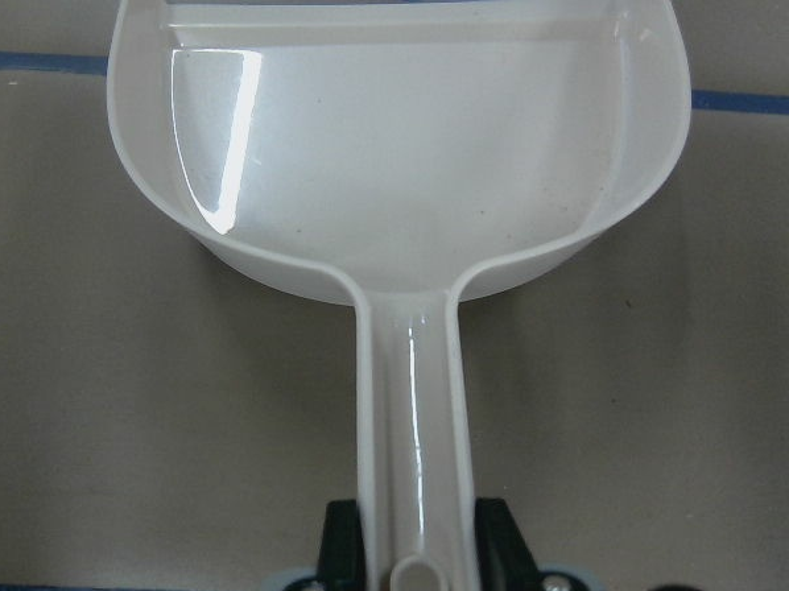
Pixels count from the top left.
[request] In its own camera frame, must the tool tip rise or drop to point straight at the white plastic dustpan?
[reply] To point straight at the white plastic dustpan, the robot's hand shifts in its camera picture up.
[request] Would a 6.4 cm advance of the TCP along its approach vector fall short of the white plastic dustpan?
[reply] Yes
